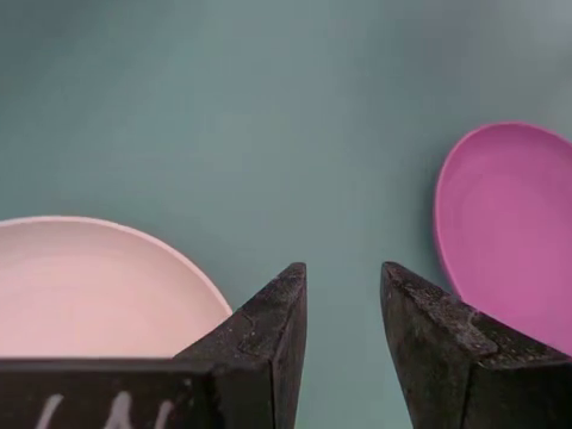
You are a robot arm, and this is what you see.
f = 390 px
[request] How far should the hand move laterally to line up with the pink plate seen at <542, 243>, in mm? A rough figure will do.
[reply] right by 170 mm
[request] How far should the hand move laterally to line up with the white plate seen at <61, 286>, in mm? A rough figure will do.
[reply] left by 141 mm
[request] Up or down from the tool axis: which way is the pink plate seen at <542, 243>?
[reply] down
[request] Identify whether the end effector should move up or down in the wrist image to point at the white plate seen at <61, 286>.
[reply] down
